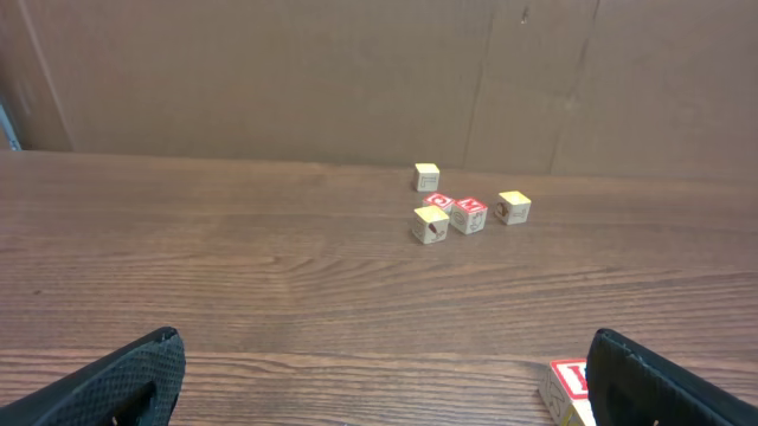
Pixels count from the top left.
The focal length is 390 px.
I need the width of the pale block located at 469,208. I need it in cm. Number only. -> 4.0
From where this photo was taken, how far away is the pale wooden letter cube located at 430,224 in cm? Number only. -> 42.3
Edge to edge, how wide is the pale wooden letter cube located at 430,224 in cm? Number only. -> 3.9
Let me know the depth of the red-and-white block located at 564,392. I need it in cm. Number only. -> 24.7
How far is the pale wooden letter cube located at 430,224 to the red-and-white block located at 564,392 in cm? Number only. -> 21.5
